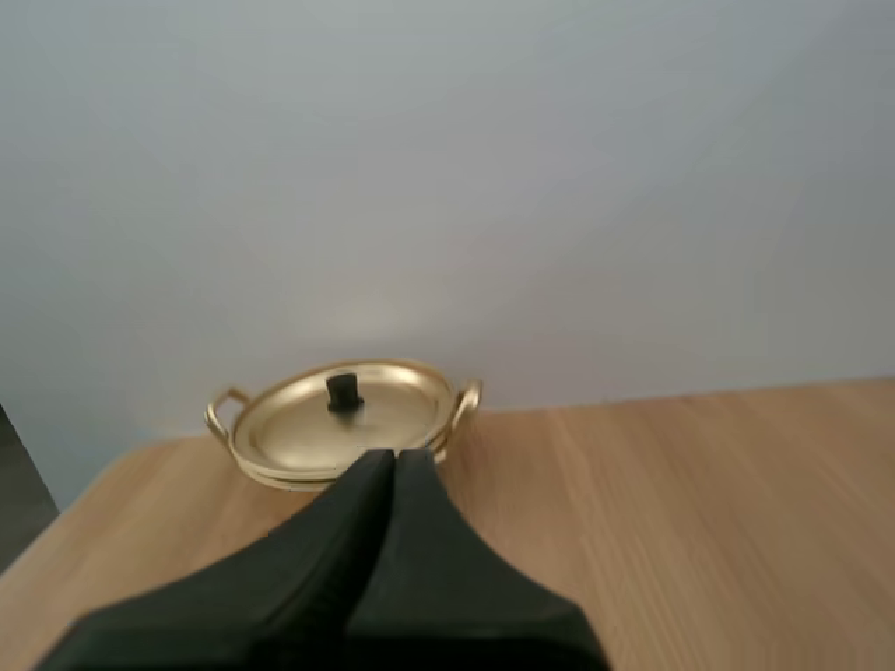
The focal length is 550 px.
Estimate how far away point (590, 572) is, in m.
0.358
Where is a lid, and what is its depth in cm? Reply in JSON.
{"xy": [305, 429], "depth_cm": 41.7}
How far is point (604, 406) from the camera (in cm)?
55.3
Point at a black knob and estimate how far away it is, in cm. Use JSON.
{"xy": [346, 399], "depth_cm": 43.2}
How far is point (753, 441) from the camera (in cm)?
47.3
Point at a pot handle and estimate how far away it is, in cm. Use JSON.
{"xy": [213, 420], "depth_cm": 43.9}
